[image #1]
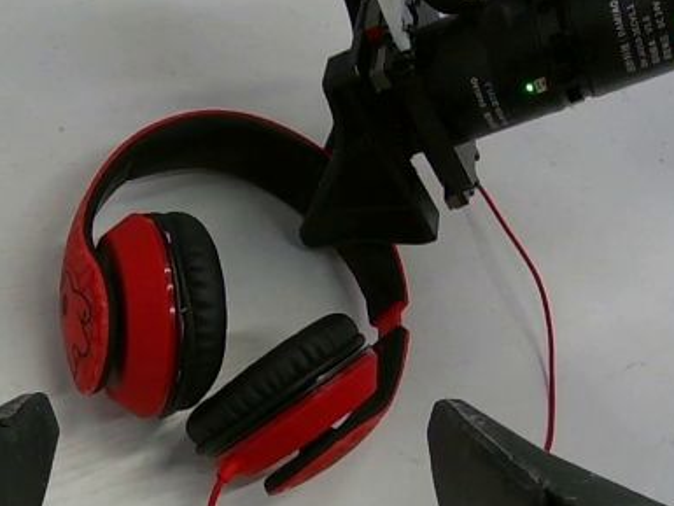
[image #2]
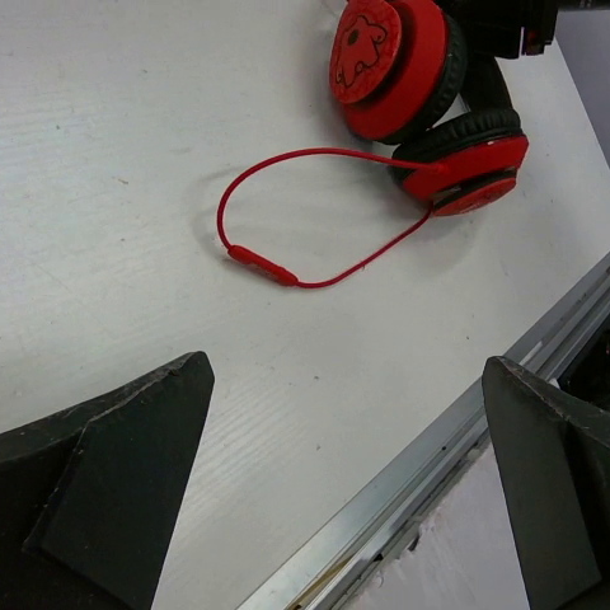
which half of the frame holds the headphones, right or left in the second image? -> right
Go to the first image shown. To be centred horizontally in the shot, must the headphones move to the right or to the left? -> right
